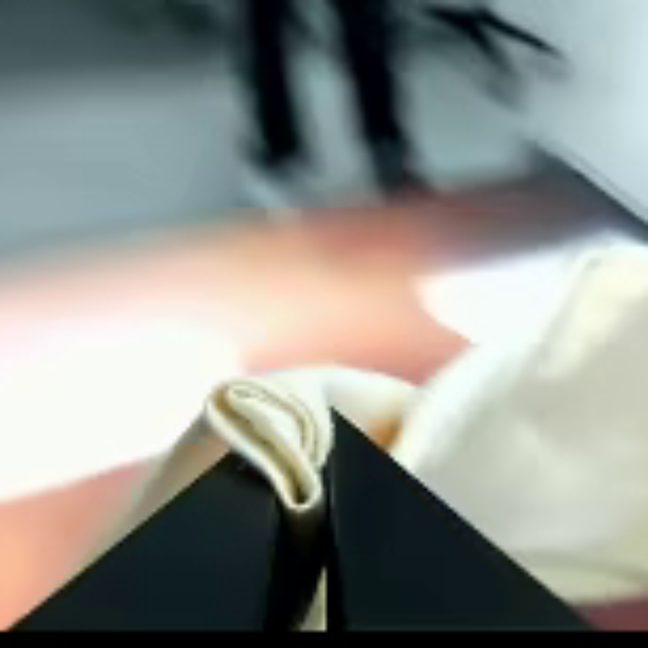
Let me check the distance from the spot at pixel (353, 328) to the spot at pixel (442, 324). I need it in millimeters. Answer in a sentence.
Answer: The direct distance between the spot at pixel (353, 328) and the spot at pixel (442, 324) works out to 100mm.
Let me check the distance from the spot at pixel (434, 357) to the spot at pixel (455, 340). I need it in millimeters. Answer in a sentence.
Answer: The direct distance between the spot at pixel (434, 357) and the spot at pixel (455, 340) works out to 40mm.
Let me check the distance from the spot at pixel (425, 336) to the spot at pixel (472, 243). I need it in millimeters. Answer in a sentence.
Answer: The direct distance between the spot at pixel (425, 336) and the spot at pixel (472, 243) works out to 207mm.
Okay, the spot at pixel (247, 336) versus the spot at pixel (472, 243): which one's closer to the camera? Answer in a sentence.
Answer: In the comparison between the spot at pixel (247, 336) and the spot at pixel (472, 243), the closer to the camera is the spot at pixel (247, 336).
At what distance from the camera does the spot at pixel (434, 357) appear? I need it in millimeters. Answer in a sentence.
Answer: The camera depth at the spot at pixel (434, 357) is 1058mm.
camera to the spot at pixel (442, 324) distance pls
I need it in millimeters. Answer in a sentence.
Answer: From the look of it, the spot at pixel (442, 324) is 1099mm from the camera.
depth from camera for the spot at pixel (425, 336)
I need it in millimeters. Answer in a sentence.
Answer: The spot at pixel (425, 336) lies at roughly 1078mm from the camera.
